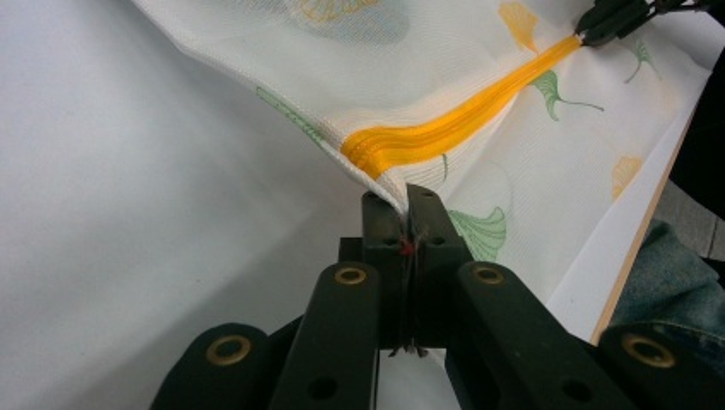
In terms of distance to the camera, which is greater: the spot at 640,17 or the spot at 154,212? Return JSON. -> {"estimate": "spot at 640,17"}
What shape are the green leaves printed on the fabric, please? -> Fan-shaped
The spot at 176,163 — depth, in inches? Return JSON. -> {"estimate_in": 4.9}
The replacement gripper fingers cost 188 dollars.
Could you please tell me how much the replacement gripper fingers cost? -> The replacement gripper fingers cost 188 dollars.
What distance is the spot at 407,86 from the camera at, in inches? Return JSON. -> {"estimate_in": 7.0}
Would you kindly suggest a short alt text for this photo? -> Gripper holding patterned fabric with a zip
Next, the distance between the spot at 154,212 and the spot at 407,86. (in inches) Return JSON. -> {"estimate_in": 4.8}
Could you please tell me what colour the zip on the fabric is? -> Yellow-orange
